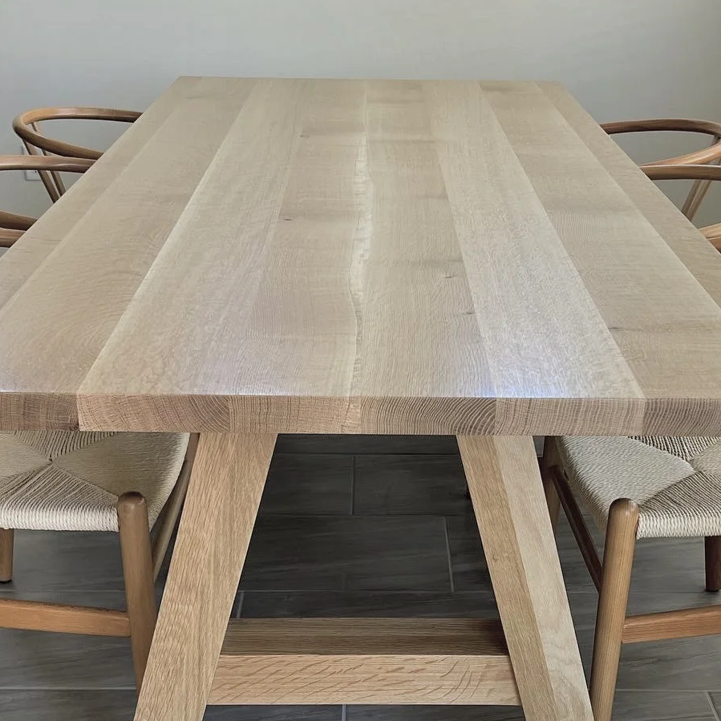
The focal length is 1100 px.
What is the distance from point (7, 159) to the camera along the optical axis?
7.56ft

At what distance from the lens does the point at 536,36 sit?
3674 millimetres

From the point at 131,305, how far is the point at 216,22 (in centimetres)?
252

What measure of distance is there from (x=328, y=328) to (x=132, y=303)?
26cm

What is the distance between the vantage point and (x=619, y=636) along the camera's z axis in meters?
1.45

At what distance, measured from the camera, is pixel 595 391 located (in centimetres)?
113

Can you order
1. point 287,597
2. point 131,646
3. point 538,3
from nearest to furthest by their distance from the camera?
point 131,646, point 287,597, point 538,3

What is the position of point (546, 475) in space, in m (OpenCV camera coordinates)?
(0.34, 0.21, 1.99)

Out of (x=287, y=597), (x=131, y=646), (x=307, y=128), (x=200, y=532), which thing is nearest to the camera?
(x=200, y=532)

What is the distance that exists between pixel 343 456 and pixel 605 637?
1212 mm

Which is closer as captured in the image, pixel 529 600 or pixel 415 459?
pixel 529 600

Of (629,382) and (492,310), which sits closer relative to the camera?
(629,382)

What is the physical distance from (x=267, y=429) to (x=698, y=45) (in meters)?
3.02

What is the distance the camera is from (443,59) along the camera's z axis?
12.1 ft

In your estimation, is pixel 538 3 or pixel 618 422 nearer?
pixel 618 422

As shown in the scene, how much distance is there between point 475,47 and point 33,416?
287 cm

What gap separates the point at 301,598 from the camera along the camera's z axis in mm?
2030

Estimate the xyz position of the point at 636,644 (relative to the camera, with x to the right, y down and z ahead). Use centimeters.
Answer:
(49, 50, 192)

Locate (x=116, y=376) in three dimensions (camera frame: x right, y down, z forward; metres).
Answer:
(-0.25, 0.02, 1.16)

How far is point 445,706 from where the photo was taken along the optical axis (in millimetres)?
1703

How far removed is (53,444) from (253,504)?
0.52m

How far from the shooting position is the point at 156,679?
4.48ft

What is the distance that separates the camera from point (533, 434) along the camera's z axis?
3.62ft
